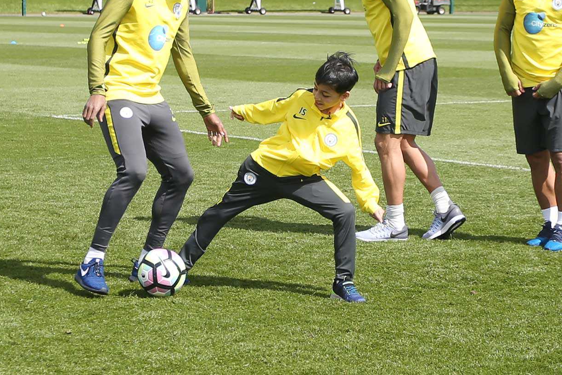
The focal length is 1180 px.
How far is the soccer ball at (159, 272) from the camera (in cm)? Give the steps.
Opposite edges: (137, 272), (187, 272)
Physical size ≈ 23.7 cm
Size in the image = 187 - 137 = 50 px
Depth = focal length × physical size / size in the image = 1180 × 23.7 / 50 = 559.3 cm
